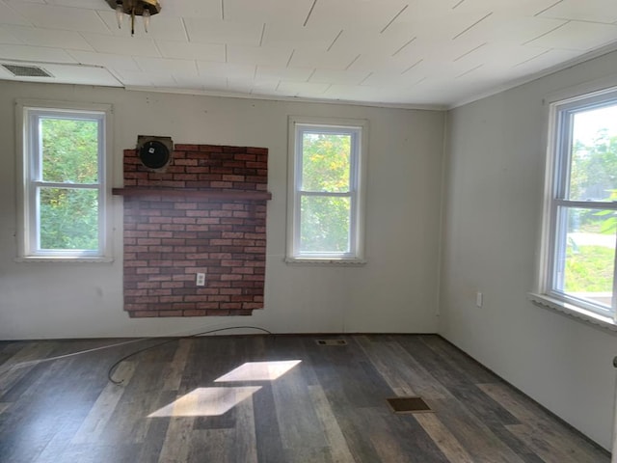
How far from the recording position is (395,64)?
289 cm

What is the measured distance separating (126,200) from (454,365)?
319cm

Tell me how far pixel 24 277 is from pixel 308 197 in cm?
263

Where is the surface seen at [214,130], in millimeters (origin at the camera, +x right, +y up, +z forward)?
(-863, 925, 3977)

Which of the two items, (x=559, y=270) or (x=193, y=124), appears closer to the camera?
(x=559, y=270)

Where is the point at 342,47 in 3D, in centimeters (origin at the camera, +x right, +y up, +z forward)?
(21, 110, 260)

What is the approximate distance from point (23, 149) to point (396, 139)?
337 cm

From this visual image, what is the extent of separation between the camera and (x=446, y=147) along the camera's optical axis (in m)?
4.29

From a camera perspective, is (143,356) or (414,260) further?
(414,260)

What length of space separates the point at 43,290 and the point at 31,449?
1.90 meters

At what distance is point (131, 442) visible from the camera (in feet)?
7.77

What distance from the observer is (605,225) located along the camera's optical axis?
2.52 m

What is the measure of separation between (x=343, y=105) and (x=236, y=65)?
1408mm

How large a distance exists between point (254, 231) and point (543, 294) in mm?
2448

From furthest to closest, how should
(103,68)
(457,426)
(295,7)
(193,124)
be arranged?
(193,124) > (103,68) > (457,426) > (295,7)

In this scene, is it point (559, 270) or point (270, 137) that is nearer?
point (559, 270)

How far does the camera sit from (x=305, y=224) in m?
4.24

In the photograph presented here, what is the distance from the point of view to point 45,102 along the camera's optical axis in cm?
372

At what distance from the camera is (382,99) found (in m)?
4.02

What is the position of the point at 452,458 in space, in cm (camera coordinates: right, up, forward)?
(77, -121, 231)

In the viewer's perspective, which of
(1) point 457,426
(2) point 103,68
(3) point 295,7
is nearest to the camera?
(3) point 295,7

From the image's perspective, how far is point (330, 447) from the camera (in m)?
2.39

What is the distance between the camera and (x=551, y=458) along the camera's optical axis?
233 centimetres
